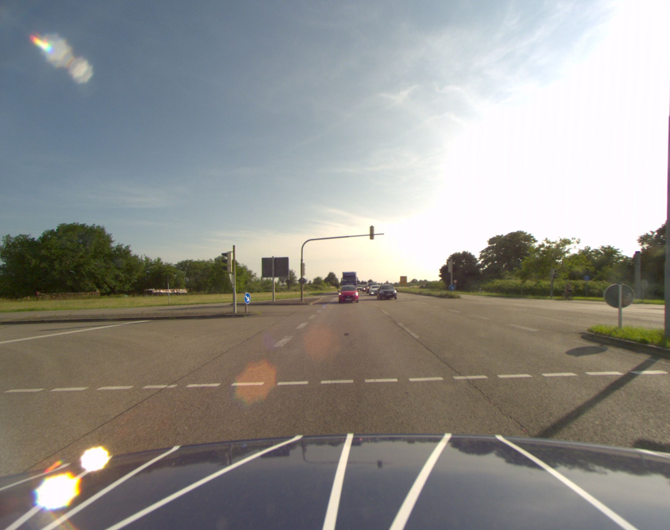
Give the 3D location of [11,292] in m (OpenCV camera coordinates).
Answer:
(-55.71, 4.97, 53.38)

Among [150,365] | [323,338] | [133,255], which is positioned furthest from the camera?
[133,255]

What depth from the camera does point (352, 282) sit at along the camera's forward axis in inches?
1968

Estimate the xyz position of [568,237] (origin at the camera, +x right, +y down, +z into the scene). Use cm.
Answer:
(3370, -392, 4010)

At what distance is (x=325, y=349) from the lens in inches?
294

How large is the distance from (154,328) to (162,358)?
6576 mm

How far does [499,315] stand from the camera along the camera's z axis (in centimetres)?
1296

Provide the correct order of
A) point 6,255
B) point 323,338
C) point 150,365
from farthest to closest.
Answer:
point 6,255 → point 323,338 → point 150,365

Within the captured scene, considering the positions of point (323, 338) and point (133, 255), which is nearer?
point (323, 338)

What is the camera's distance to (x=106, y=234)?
64721mm

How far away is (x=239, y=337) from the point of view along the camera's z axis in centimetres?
971

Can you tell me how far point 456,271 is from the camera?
74790mm

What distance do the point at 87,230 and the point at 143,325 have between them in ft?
226

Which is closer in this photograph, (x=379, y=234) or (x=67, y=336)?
(x=67, y=336)

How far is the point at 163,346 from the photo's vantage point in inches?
345

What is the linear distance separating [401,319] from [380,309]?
16.5ft

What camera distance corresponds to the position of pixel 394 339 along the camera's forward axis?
834cm

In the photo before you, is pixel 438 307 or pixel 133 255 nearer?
pixel 438 307

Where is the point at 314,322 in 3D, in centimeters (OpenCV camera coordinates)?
(-83, 259, 1280)

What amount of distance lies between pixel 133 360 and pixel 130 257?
70.8 metres

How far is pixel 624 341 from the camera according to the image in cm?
588

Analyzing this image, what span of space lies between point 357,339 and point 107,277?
6879cm

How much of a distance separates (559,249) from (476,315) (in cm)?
3344
